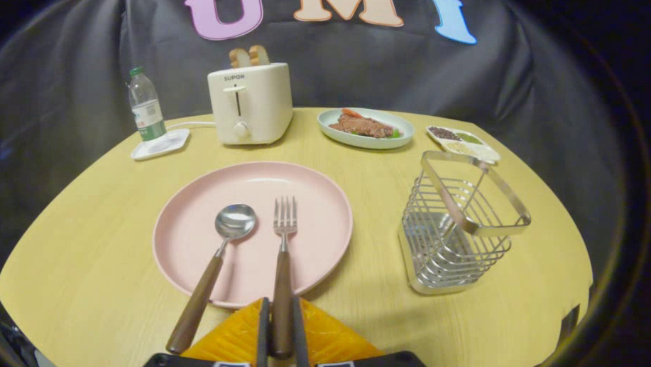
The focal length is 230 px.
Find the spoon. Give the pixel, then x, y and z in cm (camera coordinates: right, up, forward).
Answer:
[228,233], at (-9.8, -5.8, 21.7)

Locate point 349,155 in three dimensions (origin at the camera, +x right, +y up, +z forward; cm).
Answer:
(4.2, 5.5, 39.1)

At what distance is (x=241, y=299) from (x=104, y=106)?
945mm

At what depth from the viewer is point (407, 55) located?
2.007 feet

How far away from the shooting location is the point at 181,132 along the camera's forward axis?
0.484 m

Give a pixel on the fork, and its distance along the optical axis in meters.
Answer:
[283,257], 0.176 meters

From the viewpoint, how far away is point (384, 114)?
528 mm

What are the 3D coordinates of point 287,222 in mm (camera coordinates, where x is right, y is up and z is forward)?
(-39, -47, 241)

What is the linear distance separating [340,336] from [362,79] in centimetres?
76.1

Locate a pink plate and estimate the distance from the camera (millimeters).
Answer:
(253, 183), 296 millimeters

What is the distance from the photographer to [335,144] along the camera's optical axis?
42.8cm

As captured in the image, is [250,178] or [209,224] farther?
[250,178]

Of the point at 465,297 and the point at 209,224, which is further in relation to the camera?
the point at 209,224

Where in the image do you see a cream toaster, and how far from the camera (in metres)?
[250,102], 0.353 metres

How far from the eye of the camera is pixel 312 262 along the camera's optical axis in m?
0.198

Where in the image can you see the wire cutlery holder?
(451, 243)

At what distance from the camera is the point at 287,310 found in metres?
0.117

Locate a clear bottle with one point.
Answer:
(145,104)

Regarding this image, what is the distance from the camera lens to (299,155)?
387 mm

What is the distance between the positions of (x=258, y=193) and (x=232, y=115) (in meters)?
0.188

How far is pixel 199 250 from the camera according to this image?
19.7 cm

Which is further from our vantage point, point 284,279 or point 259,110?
point 259,110

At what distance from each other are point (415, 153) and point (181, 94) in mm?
772
